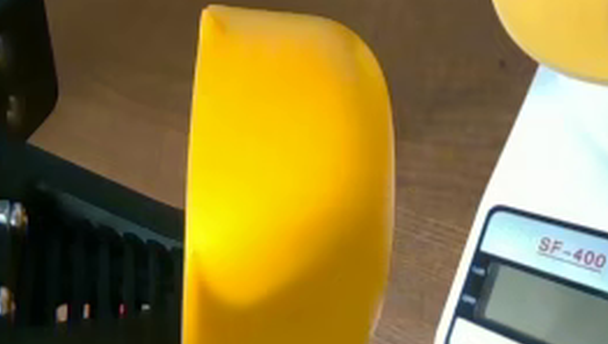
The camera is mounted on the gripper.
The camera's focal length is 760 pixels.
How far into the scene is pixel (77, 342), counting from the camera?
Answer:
Maybe 4.8 in.
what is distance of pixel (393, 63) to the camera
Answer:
About 14.8 in from the camera.
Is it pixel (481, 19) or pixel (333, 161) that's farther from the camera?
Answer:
Pixel (481, 19) is the more distant one.
